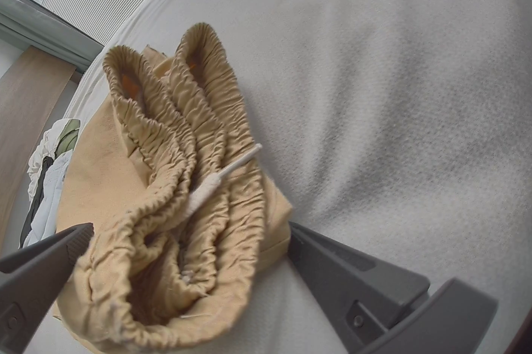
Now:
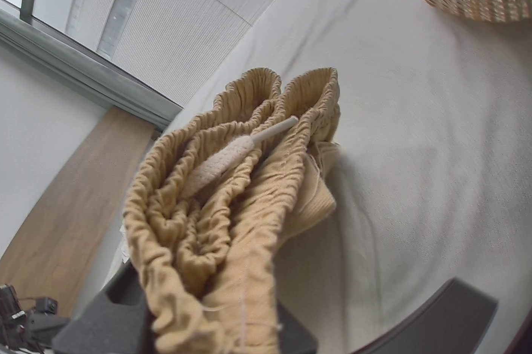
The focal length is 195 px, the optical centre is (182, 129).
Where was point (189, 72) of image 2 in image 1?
[113, 9]
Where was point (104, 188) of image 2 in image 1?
[18, 134]
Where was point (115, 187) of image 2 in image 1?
[30, 132]
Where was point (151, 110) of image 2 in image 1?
[71, 49]
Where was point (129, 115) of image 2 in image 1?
[48, 56]
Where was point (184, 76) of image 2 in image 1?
[108, 13]
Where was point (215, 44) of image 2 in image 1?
out of view
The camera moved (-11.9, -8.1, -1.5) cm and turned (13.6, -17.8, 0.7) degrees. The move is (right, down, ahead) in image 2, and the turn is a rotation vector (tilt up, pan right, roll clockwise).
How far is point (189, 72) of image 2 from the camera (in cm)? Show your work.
Same point in image 1: (113, 9)
Lens distortion: too large to triangulate
Depth ≈ 136.9 cm
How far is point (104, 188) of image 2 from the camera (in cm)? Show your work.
Same point in image 1: (18, 134)
Lens distortion: too large to triangulate
Depth ≈ 106.4 cm
